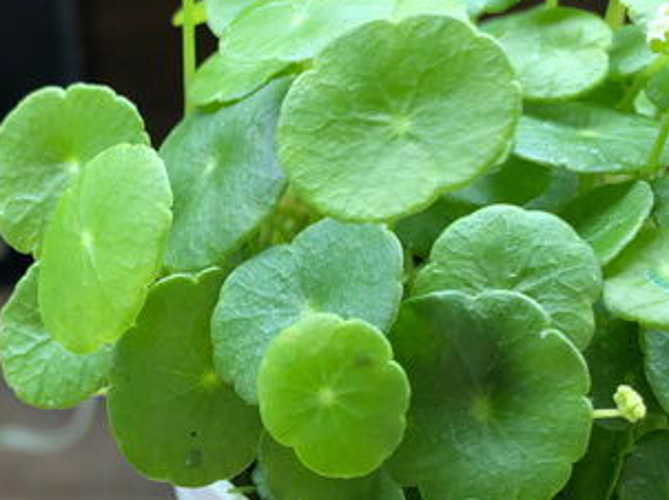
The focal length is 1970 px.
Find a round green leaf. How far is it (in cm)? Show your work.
Location: (397, 118)
Endpoints: (286, 171), (508, 63)
Size in pixels = sqrt((508 - 286)^2 + (171 - 63)^2) = 247 px
Physical size ≈ 2.8 cm
Distance = focal length * physical size / size in pixels = 1970 * 2.8 / 247 = 22.3 cm
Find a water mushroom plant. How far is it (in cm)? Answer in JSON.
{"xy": [468, 277], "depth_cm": 23.1}
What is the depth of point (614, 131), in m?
0.245
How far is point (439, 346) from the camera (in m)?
0.228
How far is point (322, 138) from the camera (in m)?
0.228
